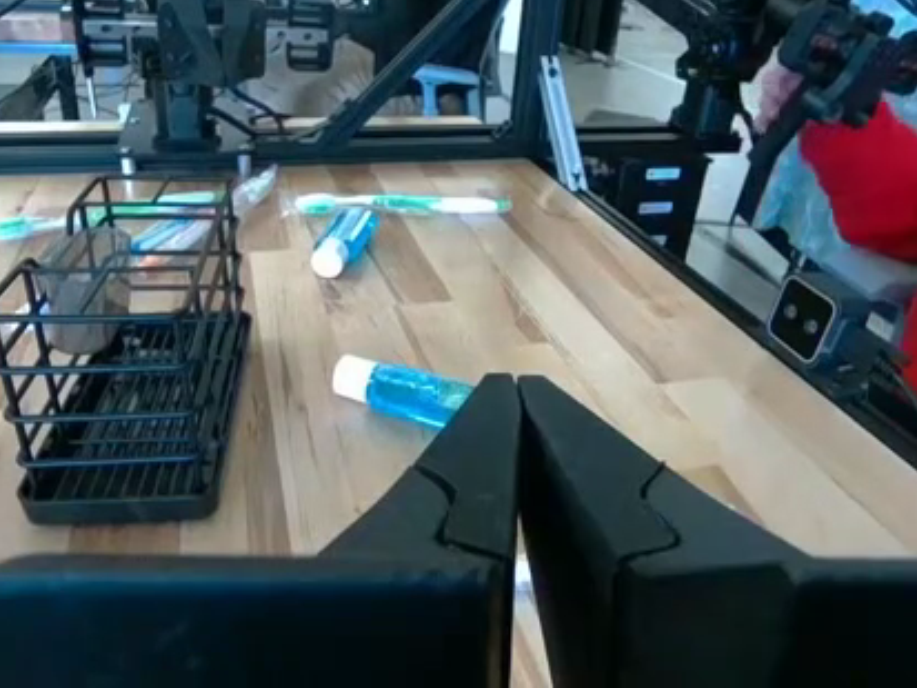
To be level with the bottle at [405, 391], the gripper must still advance 25 centimeters.
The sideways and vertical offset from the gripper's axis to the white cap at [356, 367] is 6 centimeters left and 12 centimeters down.
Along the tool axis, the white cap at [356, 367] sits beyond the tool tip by 27 centimeters.
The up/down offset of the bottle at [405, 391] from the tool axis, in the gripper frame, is 12 centimeters down.
